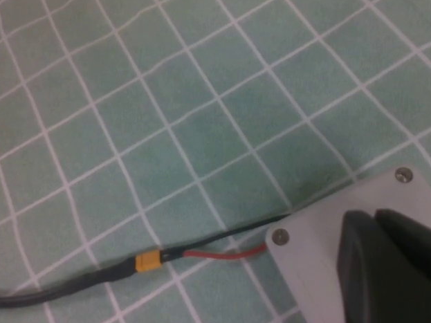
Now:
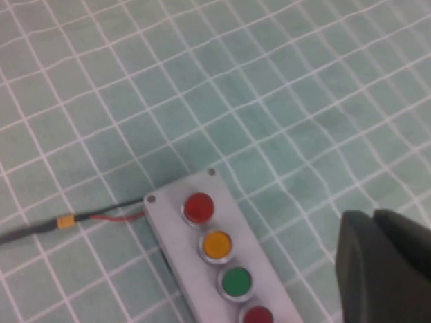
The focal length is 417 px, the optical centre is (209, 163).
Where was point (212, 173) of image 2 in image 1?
[405, 177]
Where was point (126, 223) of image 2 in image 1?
[242, 262]
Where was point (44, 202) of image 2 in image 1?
[119, 229]
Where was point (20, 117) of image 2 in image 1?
[87, 102]
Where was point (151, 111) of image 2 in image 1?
[272, 71]
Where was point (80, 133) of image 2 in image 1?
[167, 117]
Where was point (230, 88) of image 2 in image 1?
[410, 11]
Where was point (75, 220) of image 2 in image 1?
[162, 260]
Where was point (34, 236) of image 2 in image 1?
[106, 285]
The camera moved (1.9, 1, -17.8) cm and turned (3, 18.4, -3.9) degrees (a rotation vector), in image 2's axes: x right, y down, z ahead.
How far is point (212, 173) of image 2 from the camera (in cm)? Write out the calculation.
Match in image 1: (405, 177)
Lens distortion: small
With the camera's turn undone = (405, 177) rotated by (-3, -18.4, 3.9) degrees = (257, 205)
Disparity in x = 257 - 212 = 45 px
Pixels from centre = 257 - 209 = 48 px
Depth = (focal length * move right - pixels from centre * move ahead) / disparity = (417 * 1.9 - 48 * (-17.8)) / 45 = (792.3 - (-854.4)) / 45 = 1646.7 / 45 = 36.6 cm
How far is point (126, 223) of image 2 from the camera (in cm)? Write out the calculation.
Match in image 1: (242, 262)
Lens distortion: small
With the camera's turn undone = (242, 262) rotated by (-3, -18.4, 3.9) degrees = (98, 286)
Disparity in y = 286 - 223 = 63 px
Pixels from centre = 286 - 163 = 123 px
Depth = (focal length * move down - pixels from centre * move ahead) / disparity = (417 * 1 - 123 * (-17.8)) / 63 = (417 - (-2189.4)) / 63 = 2606.4 / 63 = 41.4 cm
